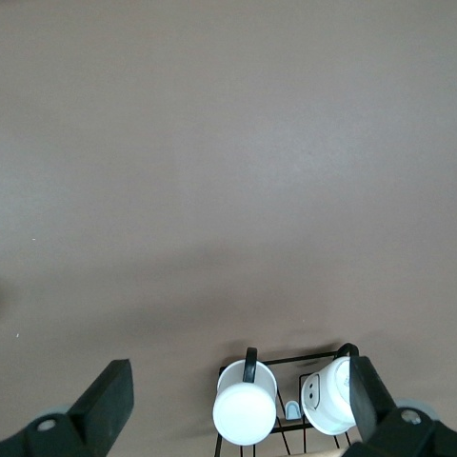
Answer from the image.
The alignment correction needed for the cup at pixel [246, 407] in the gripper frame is 13 millimetres left and 217 millimetres down.
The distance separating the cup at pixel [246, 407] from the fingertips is 379 millimetres.
